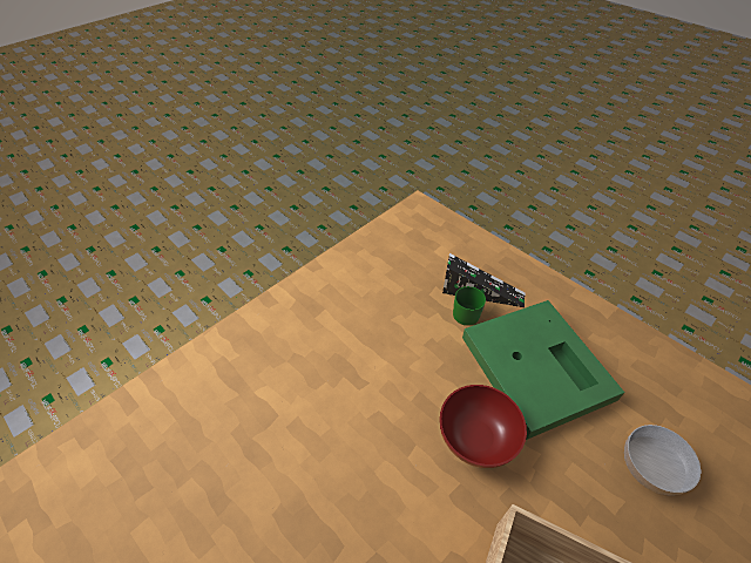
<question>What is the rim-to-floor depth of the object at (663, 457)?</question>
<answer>3 cm.</answer>
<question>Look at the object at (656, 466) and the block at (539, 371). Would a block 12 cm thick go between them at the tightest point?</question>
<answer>No.</answer>
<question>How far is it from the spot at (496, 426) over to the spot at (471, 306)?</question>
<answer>25 cm.</answer>
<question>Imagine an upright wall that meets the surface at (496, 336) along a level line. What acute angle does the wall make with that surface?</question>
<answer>90°.</answer>
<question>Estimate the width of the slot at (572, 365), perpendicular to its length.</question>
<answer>4 cm.</answer>
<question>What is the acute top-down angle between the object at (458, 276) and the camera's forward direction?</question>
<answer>77°.</answer>
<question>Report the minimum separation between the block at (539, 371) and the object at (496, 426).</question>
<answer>1 cm.</answer>
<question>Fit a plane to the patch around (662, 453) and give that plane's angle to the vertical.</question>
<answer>90°.</answer>
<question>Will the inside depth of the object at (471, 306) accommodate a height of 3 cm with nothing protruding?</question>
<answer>Yes.</answer>
